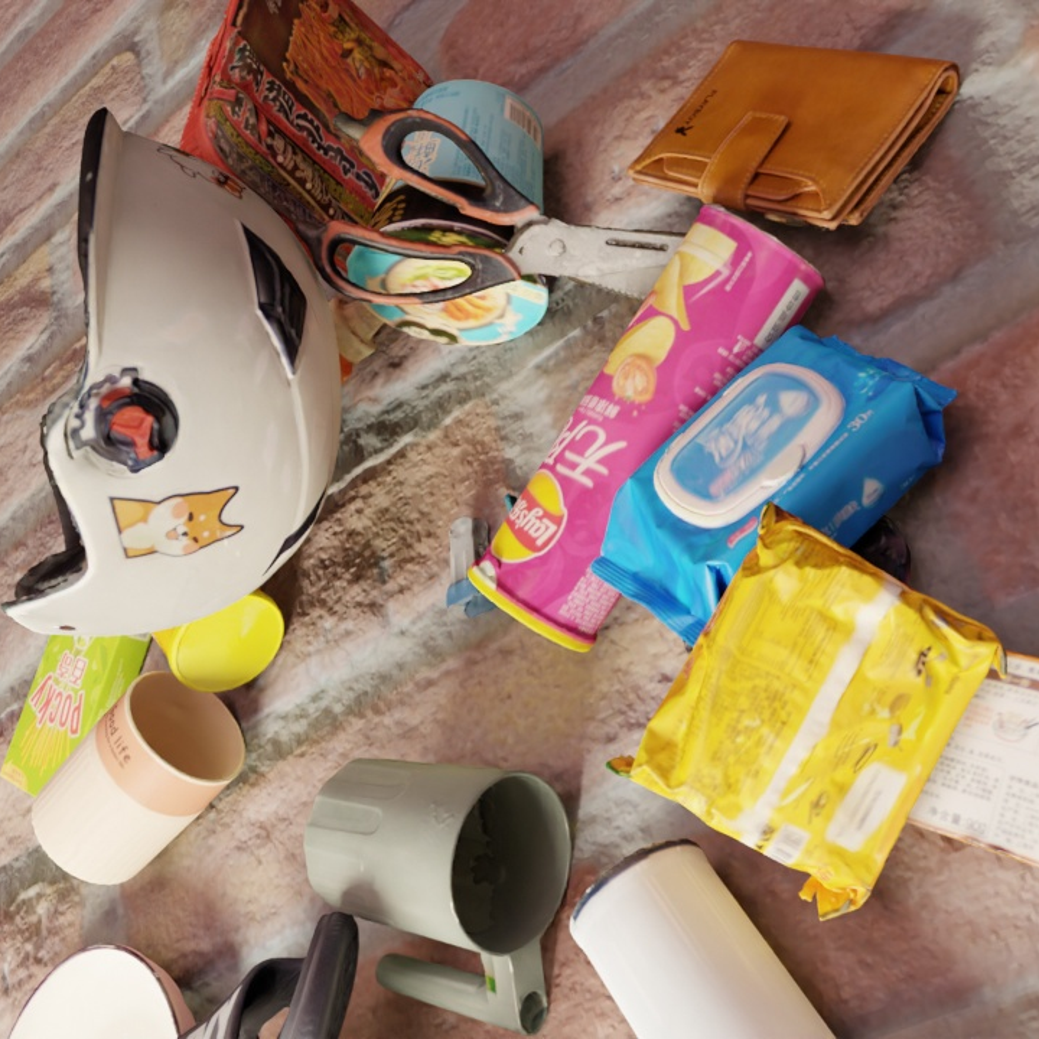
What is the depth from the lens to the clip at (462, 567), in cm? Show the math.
Edge pixels: (461, 516), (473, 617)
Actual span across the line of sight ~ 5.5 cm
Span in pixels = sqrt((473 - 461)**2 + (617 - 516)**2) = 102 px
Focal length ~ 1320 px
Depth = focal length * actual span / span in pixels = 1320 * 5.5 / 102 = 71.2 cm
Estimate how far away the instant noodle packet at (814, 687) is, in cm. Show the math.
Edge pixels: (896, 578), (743, 845)
Actual span across the line of sight ~ 11.8 cm
Span in pixels = sqrt((896 - 743)**2 + (845 - 578)**2) = 308 px
Depth = focal length * actual span / span in pixels = 1320 * 11.8 / 308 = 50.6 cm
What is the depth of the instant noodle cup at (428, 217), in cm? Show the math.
Edge pixels: (446, 80), (446, 344)
Actual span across the line of sight ~ 15.0 cm
Span in pixels = 344 - 80 = 264 px
Depth = focal length * actual span / span in pixels = 1320 * 15.0 / 264 = 75.0 cm
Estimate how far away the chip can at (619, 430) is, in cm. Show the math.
Edge pixels: (766, 232), (518, 621)
Actual span across the line of sight ~ 22.2 cm
Span in pixels = sqrt((766 - 518)**2 + (621 - 232)**2) = 461 px
Depth = focal length * actual span / span in pixels = 1320 * 22.2 / 461 = 63.6 cm
